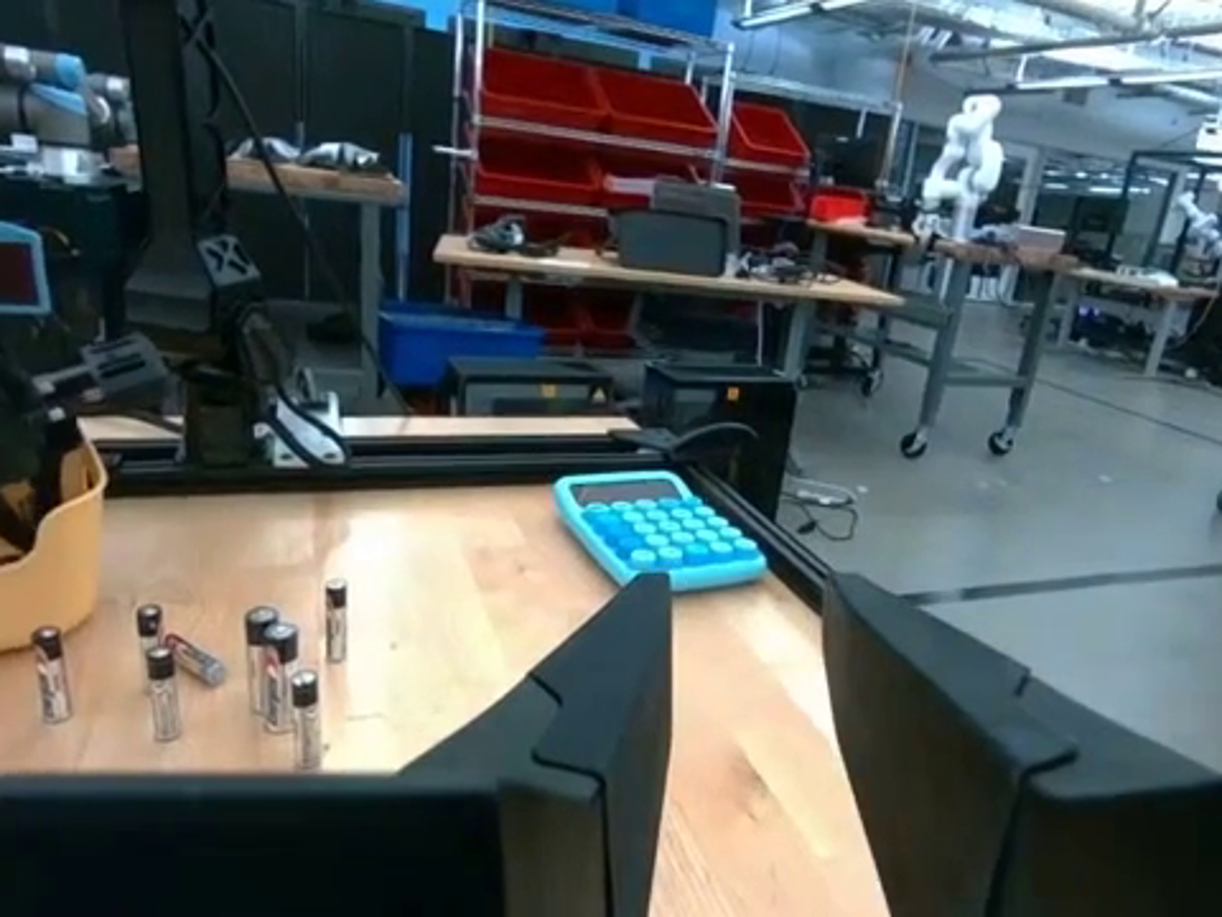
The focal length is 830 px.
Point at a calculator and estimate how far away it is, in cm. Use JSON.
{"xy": [647, 526], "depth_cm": 56.7}
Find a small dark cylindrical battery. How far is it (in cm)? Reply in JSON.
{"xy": [263, 615], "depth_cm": 37.1}
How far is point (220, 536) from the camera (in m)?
0.538
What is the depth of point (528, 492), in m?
0.668
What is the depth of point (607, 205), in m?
3.441
